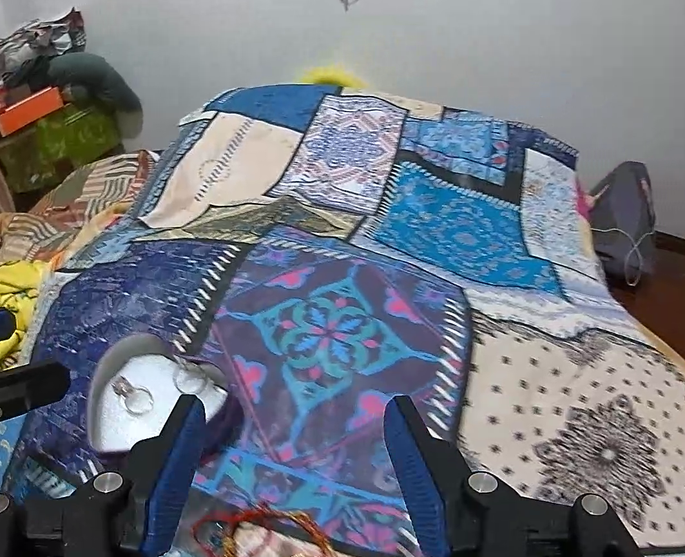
Comparing the dark bag located at x=619, y=216 and pixel x=575, y=318, the smaller distance from the camera belongs to pixel x=575, y=318.
Of the two, pixel x=565, y=201 and pixel x=310, y=106, the farther is pixel x=310, y=106.
Ranking pixel x=546, y=122 and pixel x=231, y=444 by depth, the farther comes out as pixel x=546, y=122.
The depth of pixel x=53, y=69 is 43.9 inches.
The distance of pixel x=53, y=69 from the dark bag located at x=619, y=216 is about 85.9 inches.
